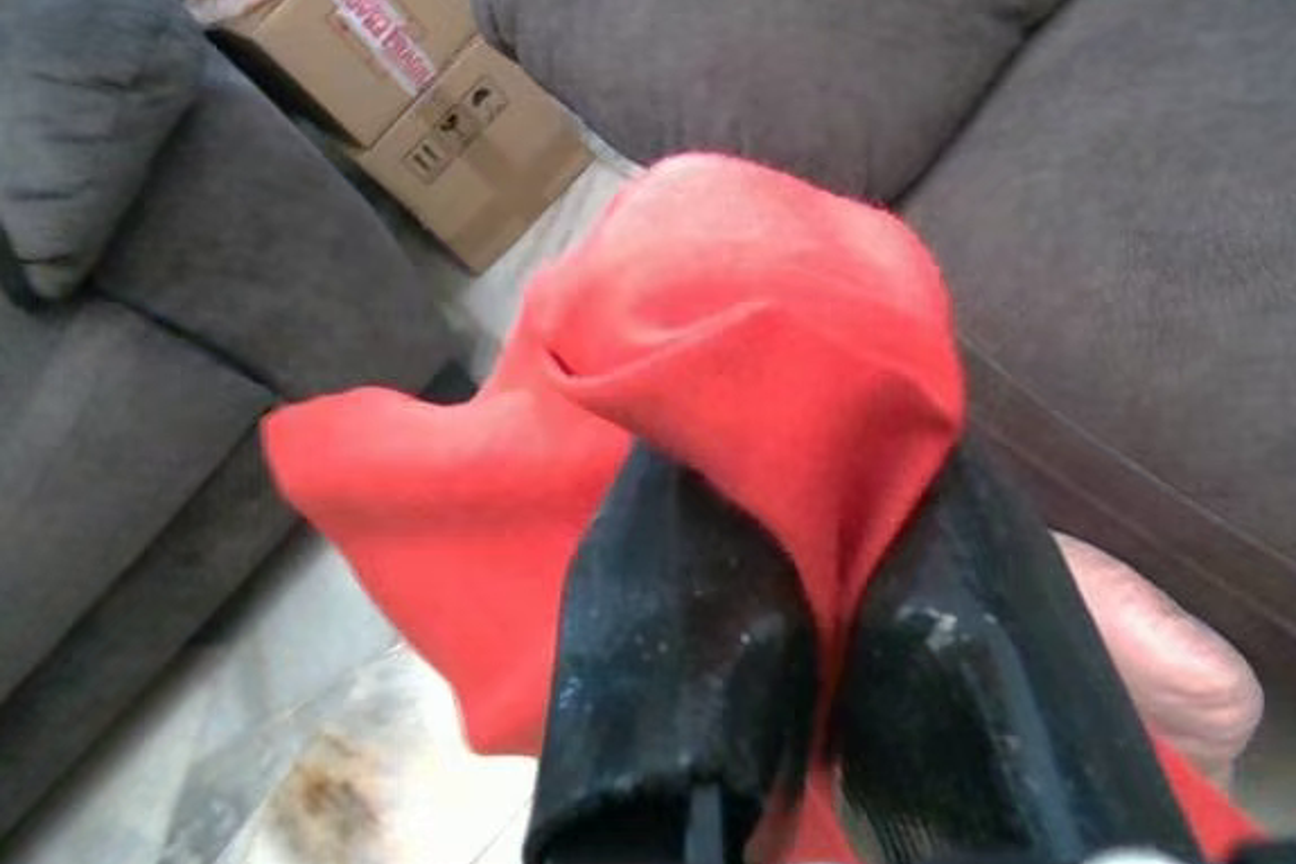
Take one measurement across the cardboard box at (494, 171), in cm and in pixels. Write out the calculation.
Actual span ≈ 22.2 cm
Endpoints: (420, 97), (538, 215)
Apparent span = √((538 - 420)² + (215 - 97)²) = 167 px
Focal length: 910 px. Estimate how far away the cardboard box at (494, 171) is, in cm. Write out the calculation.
Depth = focal length · actual span / apparent span = 910 · 22.2 / 167 = 121.0 cm
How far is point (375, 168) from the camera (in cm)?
111.1
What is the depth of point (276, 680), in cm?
106.3
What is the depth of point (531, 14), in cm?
44.7
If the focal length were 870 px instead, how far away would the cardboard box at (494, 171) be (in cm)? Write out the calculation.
Depth = focal length · actual span / apparent span = 870 · 22.2 / 167 = 115.7 cm
